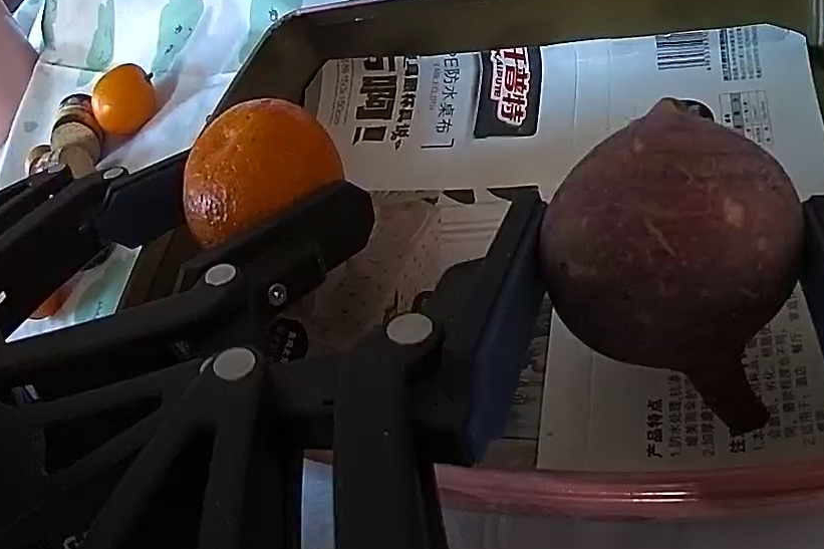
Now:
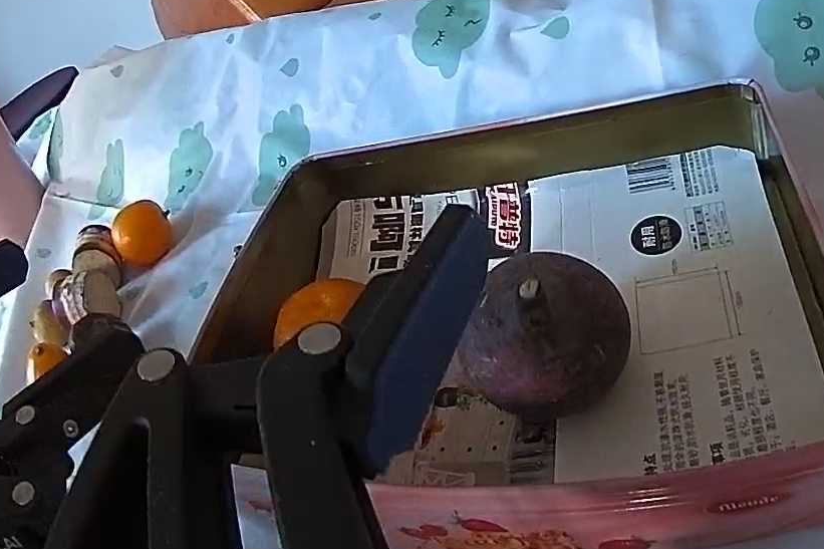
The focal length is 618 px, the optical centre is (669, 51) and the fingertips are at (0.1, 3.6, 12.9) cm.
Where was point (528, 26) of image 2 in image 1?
out of view
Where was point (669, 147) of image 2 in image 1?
[709, 19]
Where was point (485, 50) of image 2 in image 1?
out of view
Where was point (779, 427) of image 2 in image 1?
[810, 383]
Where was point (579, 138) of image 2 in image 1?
[604, 0]
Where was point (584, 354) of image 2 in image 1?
[592, 278]
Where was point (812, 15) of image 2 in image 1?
out of view
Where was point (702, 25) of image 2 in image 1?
out of view
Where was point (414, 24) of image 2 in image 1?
out of view
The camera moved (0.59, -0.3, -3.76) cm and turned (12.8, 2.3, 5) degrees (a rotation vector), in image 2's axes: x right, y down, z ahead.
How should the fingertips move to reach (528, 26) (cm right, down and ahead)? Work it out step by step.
Same point in image 1: out of view, so can't triangulate
Estimated depth ≈ 29.3 cm
Right of the camera = (x - centre x) × depth / focal length = (528 - 669) × 29.3 / 618 = -6.7 cm
Down from the camera = (y - centre y) × depth / focal length = (26 - 51) × 29.3 / 618 = -1.2 cm
Offset = (right, down, depth) - fingertips = (-6.7, -1.2, 29.3) - (0.1, 3.6, 12.9) = (-6.8, -4.8, 16.4) cm
Is that point where the fingertips would close? no
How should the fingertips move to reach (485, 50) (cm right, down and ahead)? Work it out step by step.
Same point in image 1: out of view, so can't triangulate
Estimated depth ≈ 28.9 cm
Right of the camera ≈ -8.9 cm
Down from the camera ≈ 0.0 cm
Offset = (right, down, depth) - fingertips = (-8.9, 0.0, 28.9) - (0.1, 3.6, 12.9) = (-9.0, -3.6, 16.0) cm
Is that point where the fingertips would close? no
